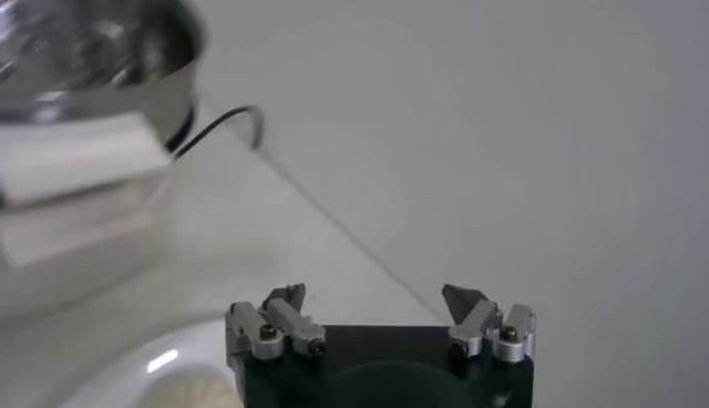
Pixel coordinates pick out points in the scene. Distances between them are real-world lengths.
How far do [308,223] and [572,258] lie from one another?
0.983 feet

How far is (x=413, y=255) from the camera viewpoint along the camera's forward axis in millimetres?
469

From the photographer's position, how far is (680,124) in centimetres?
27.3

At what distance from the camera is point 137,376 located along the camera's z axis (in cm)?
28.2

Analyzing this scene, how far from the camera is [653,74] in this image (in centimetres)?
27.6

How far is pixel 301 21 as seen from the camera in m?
0.502

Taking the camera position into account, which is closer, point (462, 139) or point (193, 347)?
point (193, 347)

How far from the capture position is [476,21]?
1.158 ft

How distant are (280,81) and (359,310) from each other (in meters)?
0.352

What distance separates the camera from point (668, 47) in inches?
10.46

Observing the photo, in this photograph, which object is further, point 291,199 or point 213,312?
point 291,199

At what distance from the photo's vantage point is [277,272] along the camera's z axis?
1.335 ft

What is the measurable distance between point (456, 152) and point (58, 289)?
0.398m

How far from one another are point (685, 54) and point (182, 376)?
1.501ft

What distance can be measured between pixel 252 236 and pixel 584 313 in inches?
14.24

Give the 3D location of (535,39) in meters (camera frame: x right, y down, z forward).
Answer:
(0.159, -0.149, 0.323)

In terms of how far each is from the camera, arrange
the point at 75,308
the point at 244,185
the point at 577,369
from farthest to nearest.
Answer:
the point at 244,185
the point at 577,369
the point at 75,308

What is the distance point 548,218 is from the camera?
35.8 centimetres

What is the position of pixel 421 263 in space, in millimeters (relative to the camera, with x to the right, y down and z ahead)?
(81, 74, 467)

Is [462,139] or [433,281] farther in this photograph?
[433,281]

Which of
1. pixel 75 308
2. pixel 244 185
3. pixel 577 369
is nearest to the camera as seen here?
pixel 75 308

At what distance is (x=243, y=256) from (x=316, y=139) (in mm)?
207

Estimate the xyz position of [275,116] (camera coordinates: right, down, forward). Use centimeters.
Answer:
(-12.9, -13.7, 56.0)
